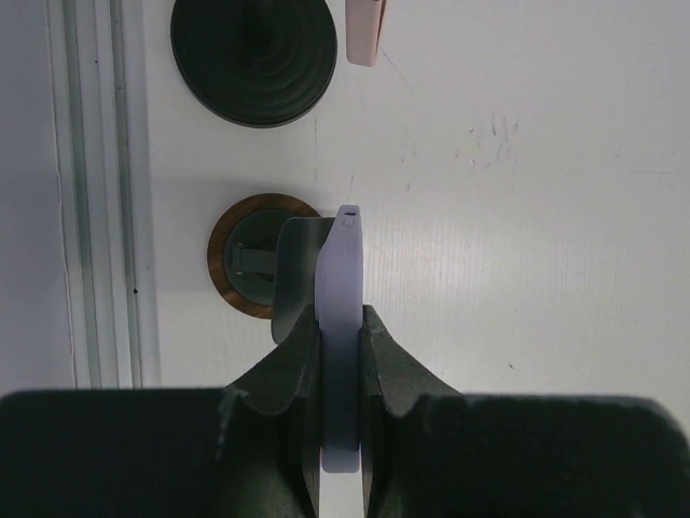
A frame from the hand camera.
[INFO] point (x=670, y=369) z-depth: 0.41 m
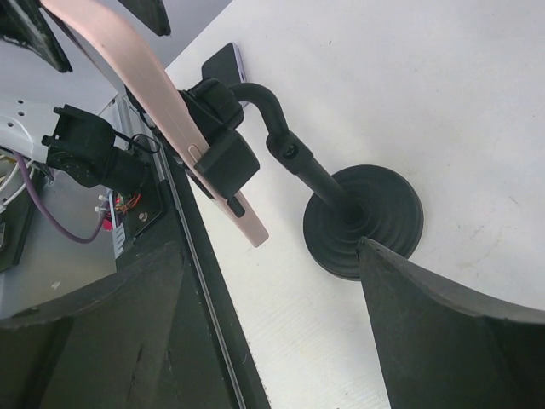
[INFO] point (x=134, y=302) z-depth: 0.10 m
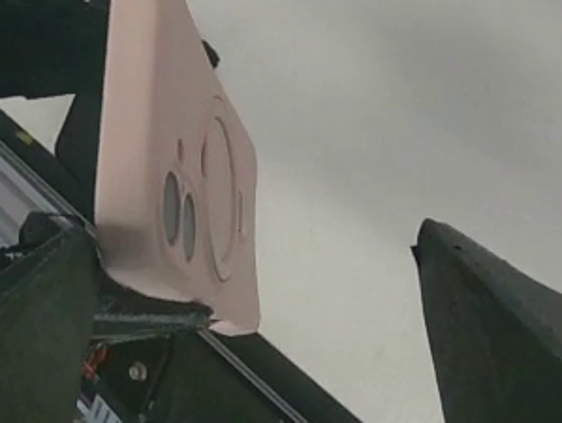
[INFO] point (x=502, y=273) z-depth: 0.11 m
